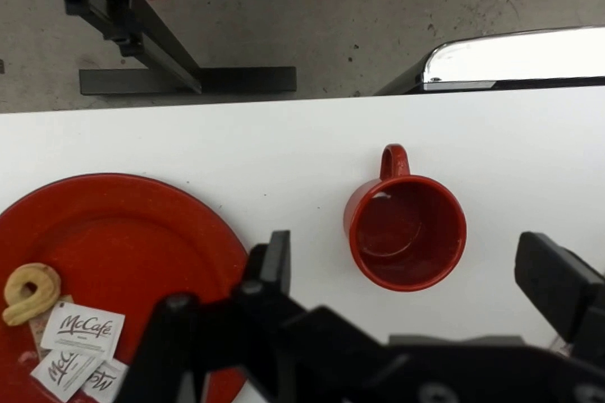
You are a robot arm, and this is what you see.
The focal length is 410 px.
Which side of the photo, top or bottom, should a crop start from so that the white paper tag @ (82,331) disappears before the cup @ (404,219)?
Answer: bottom
Which side of the photo, top or bottom, should a crop start from so that the white paper tag @ (82,331) disappears before the cup @ (404,219)?
Answer: bottom
If the cup @ (404,219)'s image x-coordinate (increasing rightward) were mistakenly reported using the white paper tag @ (82,331)'s, would the value be too small or too large?
Answer: too small
Turned upside down by a half turn, would the image show the white paper tag @ (82,331) in its left half?
Answer: no
